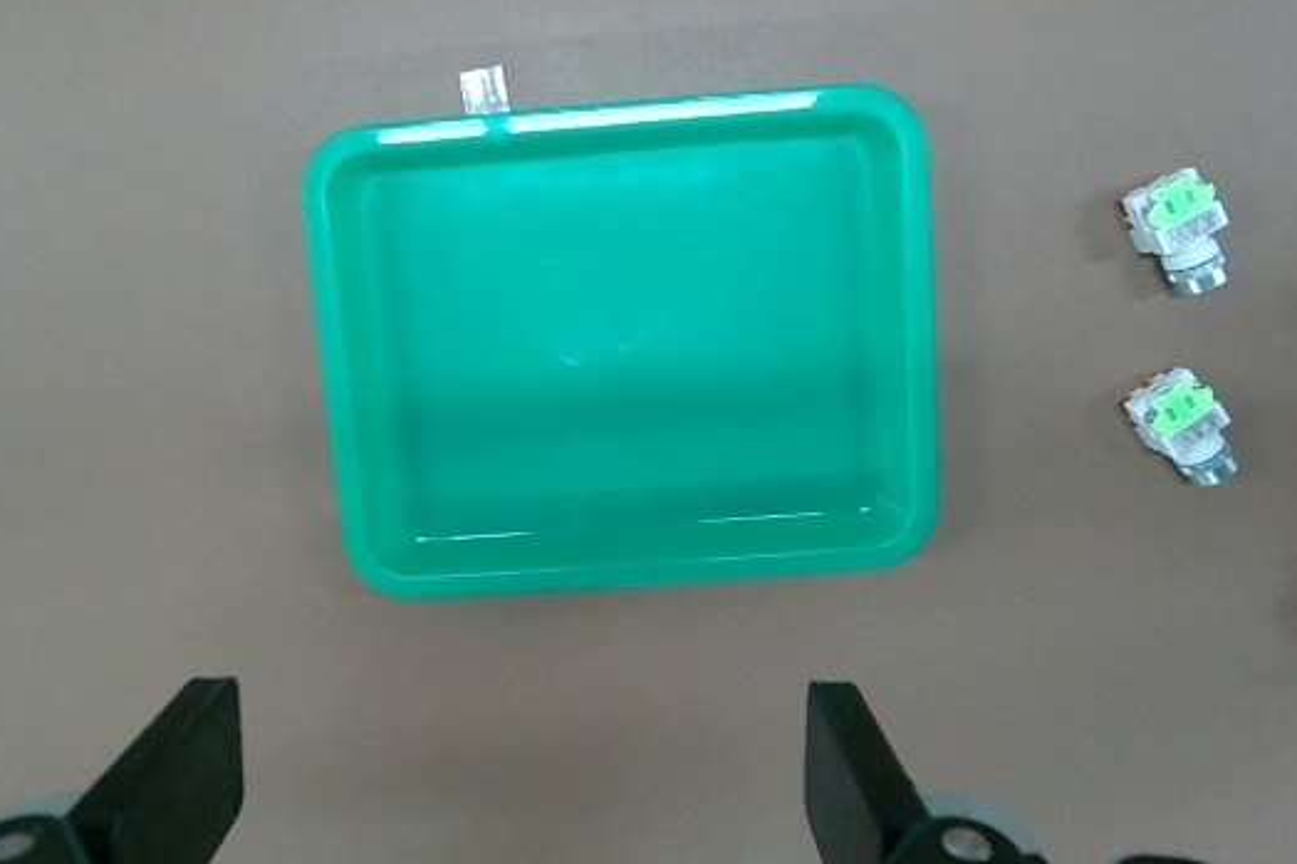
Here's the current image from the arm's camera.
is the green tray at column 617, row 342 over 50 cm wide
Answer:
No
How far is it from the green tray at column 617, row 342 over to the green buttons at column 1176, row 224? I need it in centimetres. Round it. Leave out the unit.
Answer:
31
